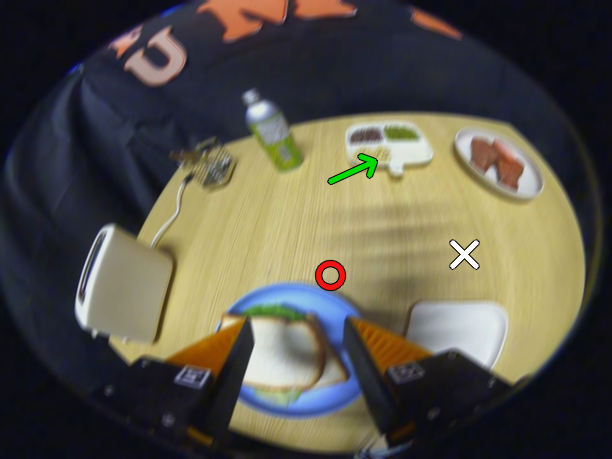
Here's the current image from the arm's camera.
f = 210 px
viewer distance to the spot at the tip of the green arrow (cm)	33.0
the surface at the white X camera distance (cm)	21.0
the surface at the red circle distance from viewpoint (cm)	26.4
